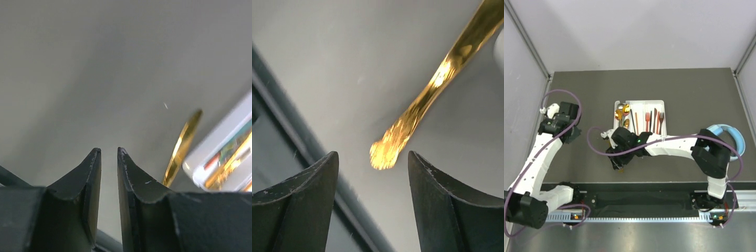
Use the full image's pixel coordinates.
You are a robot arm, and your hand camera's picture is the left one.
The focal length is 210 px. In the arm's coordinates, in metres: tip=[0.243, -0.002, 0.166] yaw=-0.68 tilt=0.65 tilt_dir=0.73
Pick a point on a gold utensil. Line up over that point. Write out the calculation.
Gold utensil: at (183, 147)
Spot straight below the gripper: (96, 115)
Error right in the picture ≈ 0.136 m
Error up in the picture ≈ -0.054 m
Picture right, in the arm's axes = (cos(yaw), sin(yaw)) = (cos(-0.68), sin(-0.68)) = (0.778, -0.629)
Picture up, in the arm's axes = (-sin(yaw), cos(yaw)) = (0.629, 0.778)
Move = error right · picture right + error up · picture up = 0.136 · (0.778, -0.629) + (-0.054) · (0.629, 0.778) = (0.072, -0.128) m
Goal = tip + move = (0.243, -0.002) + (0.072, -0.128) = (0.315, -0.130) m
Length of the move = √(0.072² + (-0.128)²) = 0.147 m
Lined up already (within 0.02 m)? 0.147 ≥ 0.02, so no
